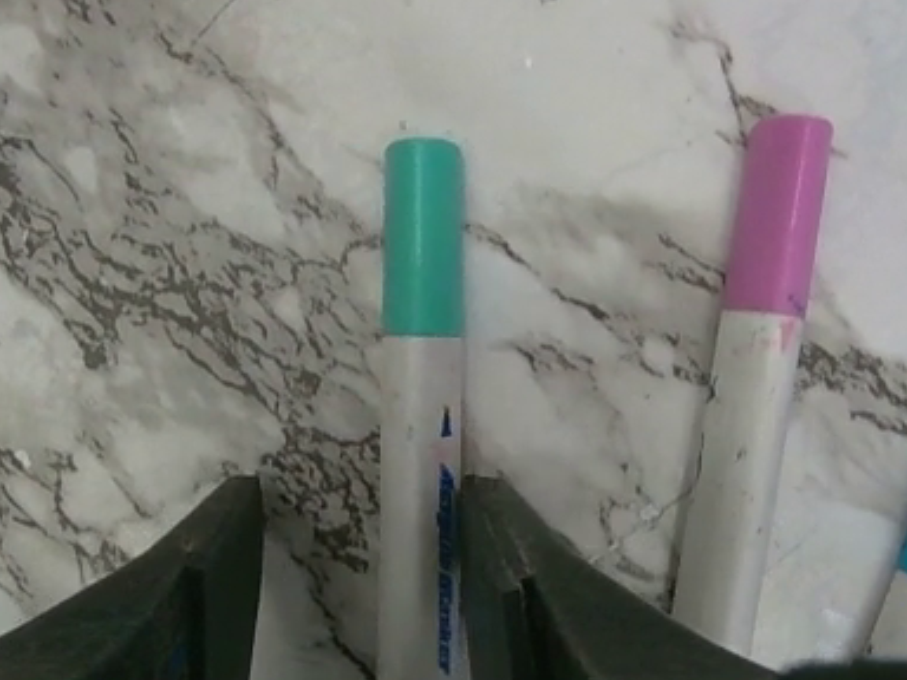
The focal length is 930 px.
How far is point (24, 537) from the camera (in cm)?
15.7
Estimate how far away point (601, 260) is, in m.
0.150
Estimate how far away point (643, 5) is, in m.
0.148
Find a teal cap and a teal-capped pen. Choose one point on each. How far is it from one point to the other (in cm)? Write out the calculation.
Teal cap: at (423, 234), depth ≈ 14.2 cm
Teal-capped pen: at (419, 612), depth ≈ 14.8 cm
Gap in the image plane ≈ 5.9 cm
Depth gap = 14.8 - 14.2 = 0.6 cm
Total distance = sqrt(gap in the image plane^2 + depth gap^2) = sqrt(5.9^2 + 0.6^2) = 5.9 cm
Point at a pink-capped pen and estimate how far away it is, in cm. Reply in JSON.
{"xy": [749, 471], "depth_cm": 14.2}
